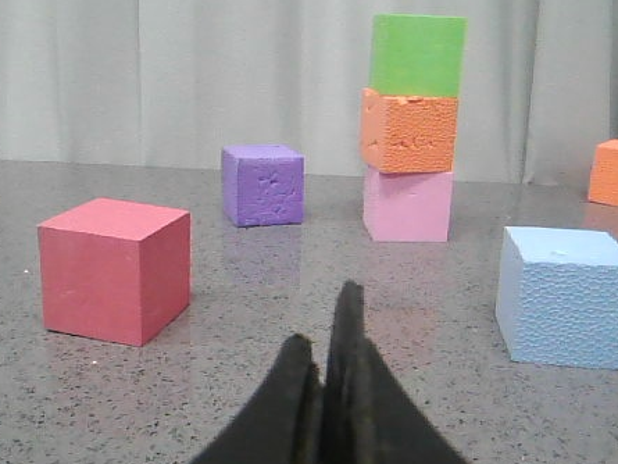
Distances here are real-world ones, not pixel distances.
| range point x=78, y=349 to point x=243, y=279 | 0.131 m |
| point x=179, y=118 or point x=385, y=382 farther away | point x=179, y=118 |
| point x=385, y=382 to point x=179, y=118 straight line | 0.717 m |
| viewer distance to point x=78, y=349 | 0.366 m |
